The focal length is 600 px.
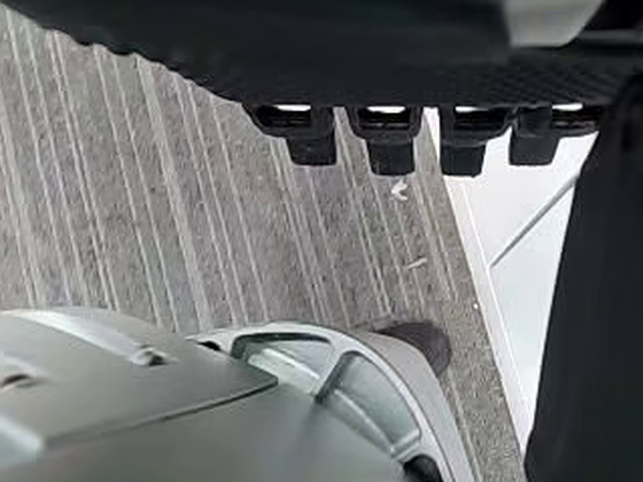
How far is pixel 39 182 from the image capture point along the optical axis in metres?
0.658

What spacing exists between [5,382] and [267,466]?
37mm

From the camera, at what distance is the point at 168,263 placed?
62.4 cm

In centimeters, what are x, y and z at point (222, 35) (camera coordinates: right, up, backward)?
(-1.0, 2.1, -6.4)

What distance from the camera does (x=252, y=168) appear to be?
636mm

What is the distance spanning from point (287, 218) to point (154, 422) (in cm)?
53.9

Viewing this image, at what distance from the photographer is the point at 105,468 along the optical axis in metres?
0.072

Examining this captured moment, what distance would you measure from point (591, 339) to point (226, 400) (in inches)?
2.31

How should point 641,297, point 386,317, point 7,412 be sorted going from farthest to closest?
point 386,317 → point 7,412 → point 641,297

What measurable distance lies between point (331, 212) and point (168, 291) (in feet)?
0.579

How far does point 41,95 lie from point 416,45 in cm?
69.2

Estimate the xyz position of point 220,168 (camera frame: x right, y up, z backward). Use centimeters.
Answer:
(-9.9, 7.3, -63.9)

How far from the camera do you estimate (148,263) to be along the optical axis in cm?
62.6

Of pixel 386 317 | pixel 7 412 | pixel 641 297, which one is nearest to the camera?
pixel 641 297

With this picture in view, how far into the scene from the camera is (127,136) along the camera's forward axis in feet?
2.149

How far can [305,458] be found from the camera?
0.090m

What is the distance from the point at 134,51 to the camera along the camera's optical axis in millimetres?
69

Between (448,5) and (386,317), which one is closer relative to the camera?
(448,5)

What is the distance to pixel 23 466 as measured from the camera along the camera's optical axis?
70mm

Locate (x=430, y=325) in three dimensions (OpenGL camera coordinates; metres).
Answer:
(0.109, -0.084, -0.583)
